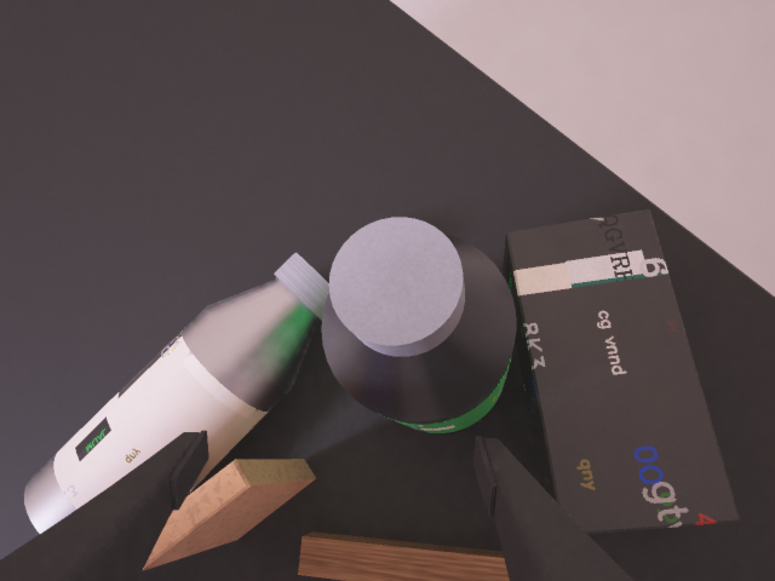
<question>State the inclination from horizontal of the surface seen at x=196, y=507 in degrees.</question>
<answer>0</answer>
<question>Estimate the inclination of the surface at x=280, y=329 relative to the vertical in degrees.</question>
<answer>46</answer>
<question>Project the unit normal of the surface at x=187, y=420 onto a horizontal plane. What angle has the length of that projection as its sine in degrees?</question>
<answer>32</answer>
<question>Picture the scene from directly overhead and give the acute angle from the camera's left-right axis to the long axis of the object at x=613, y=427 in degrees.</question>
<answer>84</answer>
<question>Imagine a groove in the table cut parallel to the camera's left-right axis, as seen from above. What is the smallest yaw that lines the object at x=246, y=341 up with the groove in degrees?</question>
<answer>45</answer>
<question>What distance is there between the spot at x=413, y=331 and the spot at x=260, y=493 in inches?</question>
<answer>4.1</answer>
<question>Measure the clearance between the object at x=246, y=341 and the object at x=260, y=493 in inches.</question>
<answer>0.5</answer>
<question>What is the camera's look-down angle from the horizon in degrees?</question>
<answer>69</answer>
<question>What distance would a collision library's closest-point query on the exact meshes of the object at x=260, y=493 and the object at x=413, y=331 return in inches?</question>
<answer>1.7</answer>
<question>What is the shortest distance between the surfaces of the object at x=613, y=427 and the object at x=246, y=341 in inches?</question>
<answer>2.7</answer>
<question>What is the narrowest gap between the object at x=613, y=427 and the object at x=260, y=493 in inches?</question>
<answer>3.7</answer>
